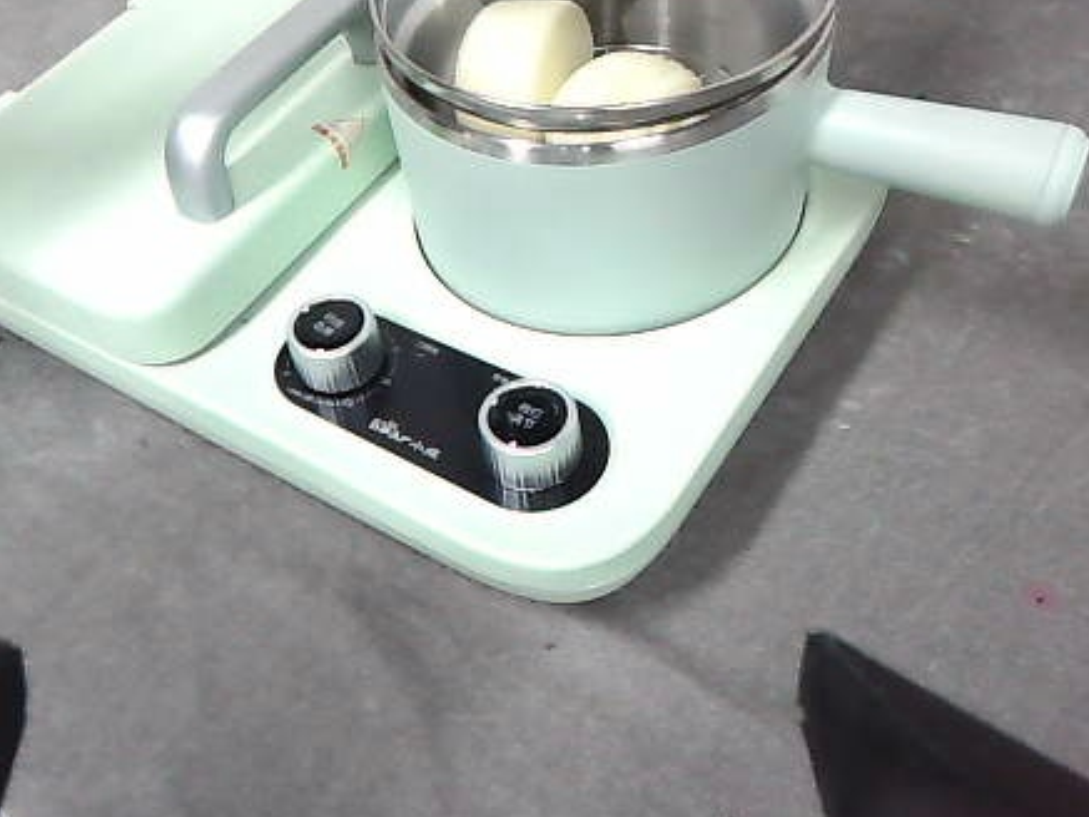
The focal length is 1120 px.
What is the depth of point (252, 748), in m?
0.387
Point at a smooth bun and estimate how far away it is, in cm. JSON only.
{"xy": [524, 48], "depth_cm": 40.3}
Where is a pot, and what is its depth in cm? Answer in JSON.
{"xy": [641, 210], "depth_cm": 36.1}
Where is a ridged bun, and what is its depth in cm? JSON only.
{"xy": [626, 78], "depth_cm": 39.4}
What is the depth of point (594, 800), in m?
0.357
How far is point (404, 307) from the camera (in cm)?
43.5
